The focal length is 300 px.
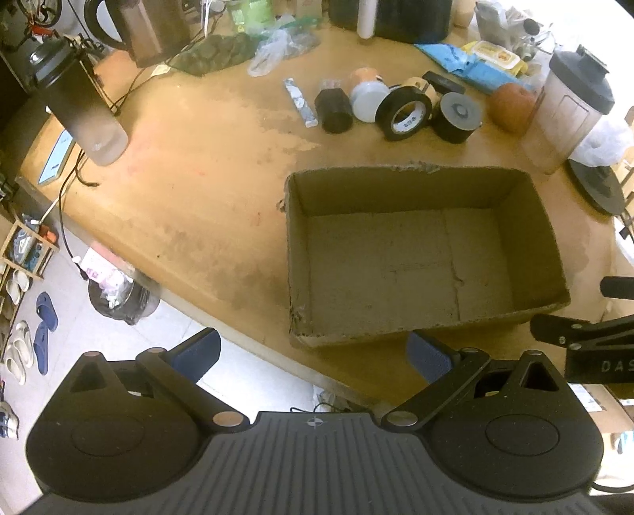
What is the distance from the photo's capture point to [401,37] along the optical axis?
1.445ft

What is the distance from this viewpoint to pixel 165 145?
36.9cm

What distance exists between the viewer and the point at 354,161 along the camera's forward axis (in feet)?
1.089

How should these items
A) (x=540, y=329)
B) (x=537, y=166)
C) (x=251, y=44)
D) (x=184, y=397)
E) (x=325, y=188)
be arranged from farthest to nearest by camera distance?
(x=251, y=44), (x=537, y=166), (x=325, y=188), (x=540, y=329), (x=184, y=397)

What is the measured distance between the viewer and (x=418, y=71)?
0.408 metres

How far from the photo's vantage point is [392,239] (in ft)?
0.938

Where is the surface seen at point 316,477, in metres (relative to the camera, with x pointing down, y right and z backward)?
(0.039, 0.000, -0.044)

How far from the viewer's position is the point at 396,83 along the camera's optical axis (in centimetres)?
39.3

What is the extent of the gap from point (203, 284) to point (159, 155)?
22.4 cm

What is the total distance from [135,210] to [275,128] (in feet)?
0.706

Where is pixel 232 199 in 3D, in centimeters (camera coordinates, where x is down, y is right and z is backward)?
(-7.3, -9.4, -32.2)

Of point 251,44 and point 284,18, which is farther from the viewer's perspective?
point 284,18

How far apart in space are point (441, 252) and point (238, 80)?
0.418m

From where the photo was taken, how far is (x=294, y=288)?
0.203 meters

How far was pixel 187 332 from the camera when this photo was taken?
3.404ft

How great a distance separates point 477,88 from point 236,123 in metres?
0.410

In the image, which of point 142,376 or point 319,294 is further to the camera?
point 319,294

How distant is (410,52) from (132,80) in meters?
0.599

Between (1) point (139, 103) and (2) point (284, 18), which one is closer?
(1) point (139, 103)

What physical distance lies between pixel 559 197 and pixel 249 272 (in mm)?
427

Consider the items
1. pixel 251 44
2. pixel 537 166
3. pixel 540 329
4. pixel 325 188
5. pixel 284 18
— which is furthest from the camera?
pixel 284 18

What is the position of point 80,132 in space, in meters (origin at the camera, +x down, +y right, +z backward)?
(-0.191, -0.341, -0.295)

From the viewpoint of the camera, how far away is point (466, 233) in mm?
283
